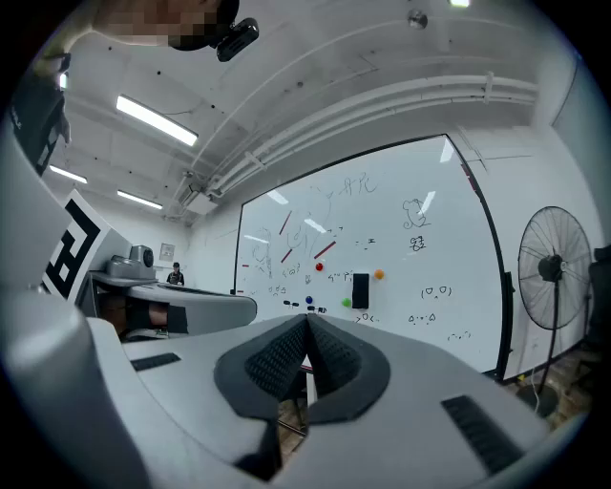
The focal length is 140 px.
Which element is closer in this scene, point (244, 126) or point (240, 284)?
point (240, 284)

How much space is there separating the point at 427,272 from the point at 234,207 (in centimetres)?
339.2

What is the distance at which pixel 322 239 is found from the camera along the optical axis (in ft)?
1.873

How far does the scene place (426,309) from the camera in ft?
1.090

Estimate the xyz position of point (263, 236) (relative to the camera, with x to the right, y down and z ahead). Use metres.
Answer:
(-0.238, -0.035, 0.758)

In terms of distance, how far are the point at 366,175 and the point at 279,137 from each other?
147.8 centimetres

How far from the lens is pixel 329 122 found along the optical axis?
1287 mm

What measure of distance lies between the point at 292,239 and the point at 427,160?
2.116 ft

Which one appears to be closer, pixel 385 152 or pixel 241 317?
pixel 241 317

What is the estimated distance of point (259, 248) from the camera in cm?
75.4

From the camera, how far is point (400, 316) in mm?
367

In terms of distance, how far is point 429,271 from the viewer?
1.162 feet

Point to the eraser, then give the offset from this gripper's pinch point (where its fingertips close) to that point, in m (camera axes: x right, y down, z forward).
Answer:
[359, 290], offset (0.173, 0.100, 0.324)

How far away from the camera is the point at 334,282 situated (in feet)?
1.655

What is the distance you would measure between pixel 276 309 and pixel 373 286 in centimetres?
42.7

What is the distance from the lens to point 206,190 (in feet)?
8.767

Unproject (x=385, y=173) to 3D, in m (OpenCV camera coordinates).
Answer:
(0.304, -0.271, 0.489)

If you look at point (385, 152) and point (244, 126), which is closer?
point (385, 152)
